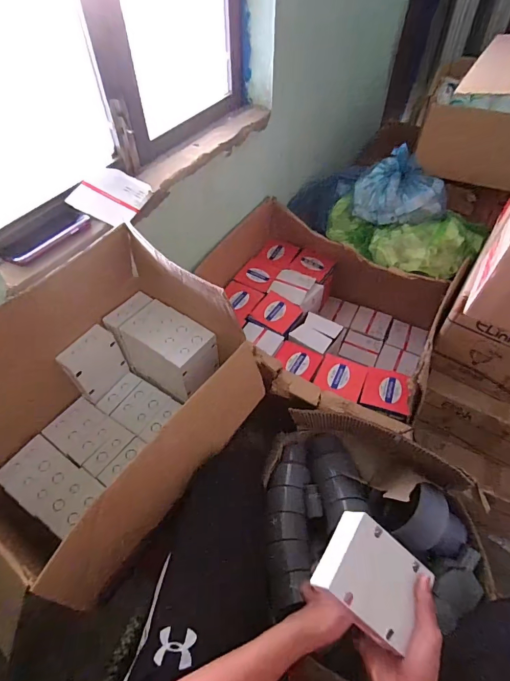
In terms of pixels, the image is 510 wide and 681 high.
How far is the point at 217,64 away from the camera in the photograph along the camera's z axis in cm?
100.0

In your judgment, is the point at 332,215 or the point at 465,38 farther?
the point at 465,38

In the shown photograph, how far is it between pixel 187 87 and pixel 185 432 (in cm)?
88.0

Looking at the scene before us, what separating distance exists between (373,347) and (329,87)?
1383 mm

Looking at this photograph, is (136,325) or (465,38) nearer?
(136,325)

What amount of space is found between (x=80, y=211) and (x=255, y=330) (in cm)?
52.3

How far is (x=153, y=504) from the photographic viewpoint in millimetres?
599

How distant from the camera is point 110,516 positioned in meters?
0.542

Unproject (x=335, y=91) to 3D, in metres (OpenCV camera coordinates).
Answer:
(0.390, -1.200, 1.883)

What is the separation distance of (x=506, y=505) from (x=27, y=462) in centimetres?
109.3

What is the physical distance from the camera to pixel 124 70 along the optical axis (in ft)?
2.459

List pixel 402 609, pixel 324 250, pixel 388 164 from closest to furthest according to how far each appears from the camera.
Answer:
pixel 402 609 < pixel 388 164 < pixel 324 250

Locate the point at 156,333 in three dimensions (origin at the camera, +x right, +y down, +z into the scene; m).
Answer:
(-0.193, -0.014, 0.765)

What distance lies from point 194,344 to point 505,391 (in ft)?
2.294

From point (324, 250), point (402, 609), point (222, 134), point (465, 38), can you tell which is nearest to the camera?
point (402, 609)

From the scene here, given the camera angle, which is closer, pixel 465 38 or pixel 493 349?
pixel 493 349

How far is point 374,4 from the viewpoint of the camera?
1.681 meters

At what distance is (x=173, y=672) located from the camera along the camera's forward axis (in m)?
0.441

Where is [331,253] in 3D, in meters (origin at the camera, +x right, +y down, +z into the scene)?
(0.251, -0.284, 1.264)

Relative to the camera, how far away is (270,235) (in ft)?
4.279

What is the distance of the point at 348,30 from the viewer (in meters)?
1.740

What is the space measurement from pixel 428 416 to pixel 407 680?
0.630 meters

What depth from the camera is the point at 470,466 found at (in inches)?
37.68
